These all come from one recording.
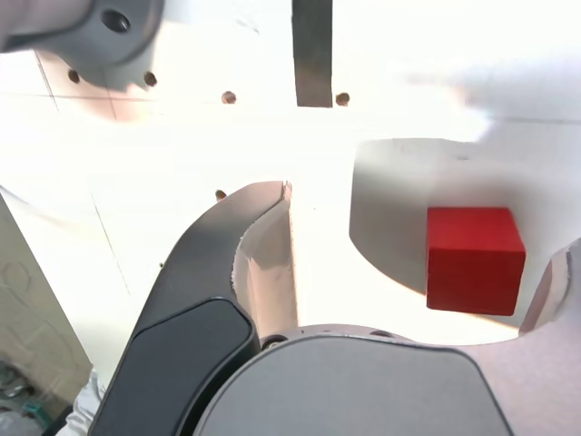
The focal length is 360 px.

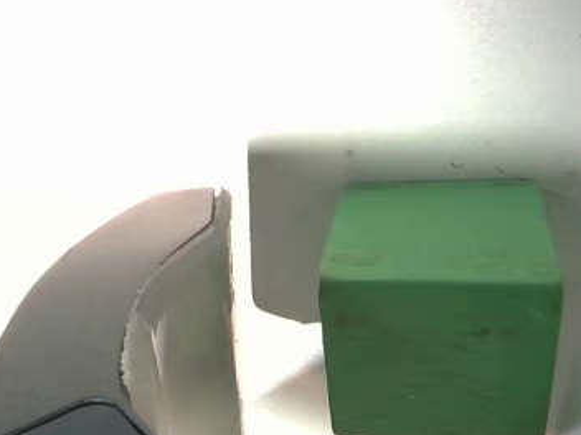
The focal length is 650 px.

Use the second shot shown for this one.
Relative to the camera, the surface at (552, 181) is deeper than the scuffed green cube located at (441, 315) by 2.9 cm.
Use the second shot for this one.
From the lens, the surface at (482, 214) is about 12.2 cm away.
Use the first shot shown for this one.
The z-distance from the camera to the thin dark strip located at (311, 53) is 17.5 cm.
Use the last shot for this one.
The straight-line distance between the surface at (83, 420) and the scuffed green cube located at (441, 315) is 6.0 cm.
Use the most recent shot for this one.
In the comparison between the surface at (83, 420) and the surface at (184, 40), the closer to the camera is the surface at (83, 420).
